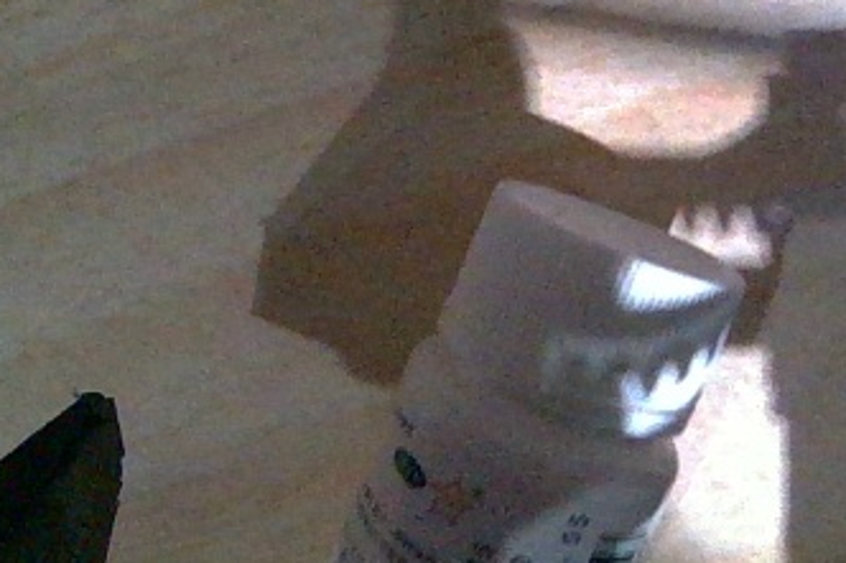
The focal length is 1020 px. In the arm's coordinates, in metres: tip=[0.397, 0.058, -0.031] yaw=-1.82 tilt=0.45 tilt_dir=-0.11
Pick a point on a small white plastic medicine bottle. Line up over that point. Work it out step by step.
Small white plastic medicine bottle: pixel (508, 554)
Where the gripper would land: (523, 435)
Gap right in the picture ≈ -0.001 m
Gap up in the picture ≈ -0.008 m
Picture right, in the arm's axes = (cos(yaw), sin(yaw)) = (cos(-1.82), sin(-1.82)) = (-0.247, -0.969)
Picture up, in the arm's axes = (-sin(yaw), cos(yaw)) = (0.969, -0.247)
Move = gap right × picture right + gap up × picture up = -0.001 × (-0.247, -0.969) + (-0.008) × (0.969, -0.247) = (-0.008, 0.003) m
Goal = tip + move = (0.397, 0.058) + (-0.008, 0.003) = (0.389, 0.061) m
Length of the move = √((-0.008)² + 0.003²) = 0.009 m
Lined up before moving (within 0.02 m)? 0.009 < 0.02, so yes
